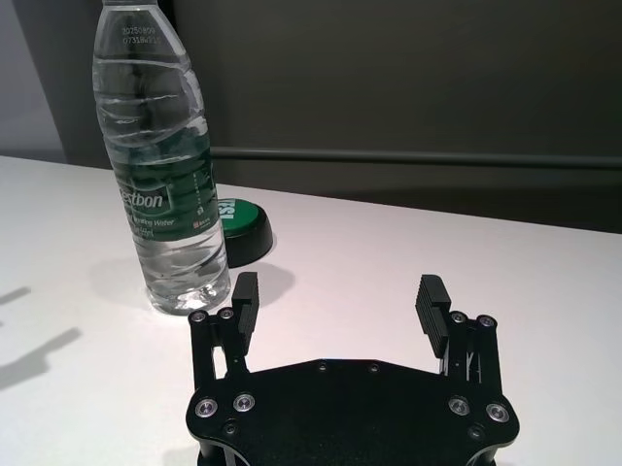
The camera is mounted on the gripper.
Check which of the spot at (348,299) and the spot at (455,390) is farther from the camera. The spot at (348,299).
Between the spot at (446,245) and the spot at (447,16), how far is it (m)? 0.56 metres.
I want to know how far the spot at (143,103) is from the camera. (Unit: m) 0.20 metres.
